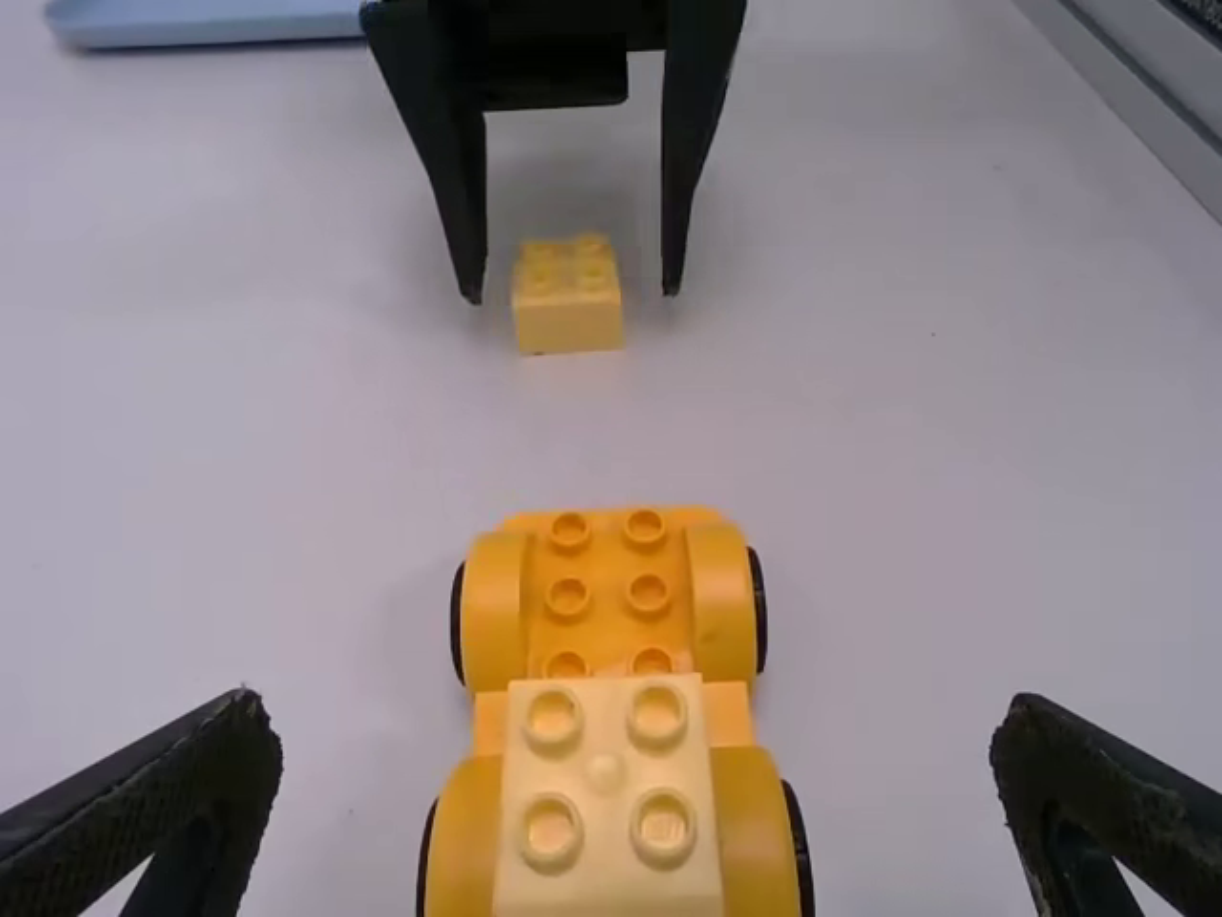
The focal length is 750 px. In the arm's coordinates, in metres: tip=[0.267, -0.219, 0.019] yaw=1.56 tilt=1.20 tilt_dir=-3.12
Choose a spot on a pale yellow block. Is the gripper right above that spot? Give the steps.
Pale yellow block: pixel (608, 805)
Going straight down, the gripper lands at: (644, 791)
Error right in the image ~ -0.006 m
Error up in the image ~ -0.002 m
Image right, in the arm's axes = (cos(yaw), sin(yaw)) = (cos(1.56), sin(1.56)) = (0.011, 1.000)
Image up, in the arm's axes = (-sin(yaw), cos(yaw)) = (-1.000, 0.011)
Move = error right * image right + error up * image up = -0.006 * (0.011, 1.000) + (-0.002) * (-1.000, 0.011) = (0.002, -0.006) m
Target = tip + move = (0.267, -0.219) + (0.002, -0.006) = (0.269, -0.225) m
Distance to move = sqrt(0.002**2 + (-0.006)**2) = 0.006 m
Lined up (within 0.02 m)? 0.006 < 0.02, so yes
